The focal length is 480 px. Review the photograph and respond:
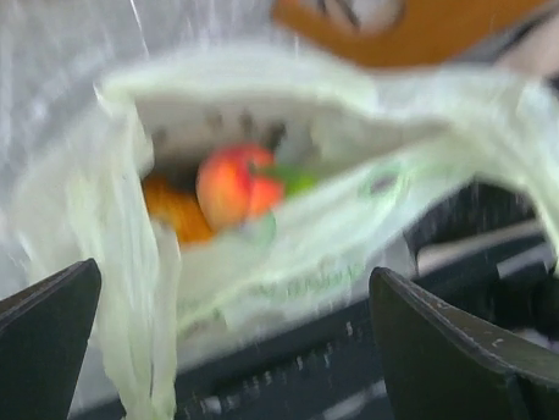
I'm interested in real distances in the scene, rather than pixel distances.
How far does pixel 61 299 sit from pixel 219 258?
23.9 centimetres

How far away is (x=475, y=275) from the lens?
2.050 feet

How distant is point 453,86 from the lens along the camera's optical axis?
33.8cm

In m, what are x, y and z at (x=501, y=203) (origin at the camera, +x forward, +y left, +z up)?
(0.497, -0.224, 0.007)

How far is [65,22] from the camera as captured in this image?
44.0cm

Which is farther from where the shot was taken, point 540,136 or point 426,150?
point 426,150

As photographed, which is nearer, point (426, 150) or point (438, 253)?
point (426, 150)

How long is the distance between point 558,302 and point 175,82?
460 mm

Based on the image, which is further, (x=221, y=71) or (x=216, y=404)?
(x=216, y=404)

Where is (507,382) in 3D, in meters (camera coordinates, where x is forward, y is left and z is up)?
(0.070, -0.033, -0.025)

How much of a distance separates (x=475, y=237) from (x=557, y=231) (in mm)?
208

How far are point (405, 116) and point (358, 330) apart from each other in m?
0.270

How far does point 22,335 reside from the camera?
9.7 cm

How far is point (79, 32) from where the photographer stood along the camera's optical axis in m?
0.445

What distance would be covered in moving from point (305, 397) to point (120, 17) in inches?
16.69

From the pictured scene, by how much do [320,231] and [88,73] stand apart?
26.9 cm

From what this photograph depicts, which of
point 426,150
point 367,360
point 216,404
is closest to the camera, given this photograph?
point 426,150

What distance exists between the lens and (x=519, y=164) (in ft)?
1.025

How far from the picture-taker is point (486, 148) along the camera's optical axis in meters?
0.323

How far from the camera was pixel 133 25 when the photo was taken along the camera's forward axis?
0.471 meters

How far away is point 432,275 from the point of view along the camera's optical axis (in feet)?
1.945

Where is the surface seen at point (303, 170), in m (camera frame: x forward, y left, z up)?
(0.444, -0.021, 0.036)

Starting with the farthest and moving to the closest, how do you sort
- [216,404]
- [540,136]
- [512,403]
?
[216,404] → [540,136] → [512,403]
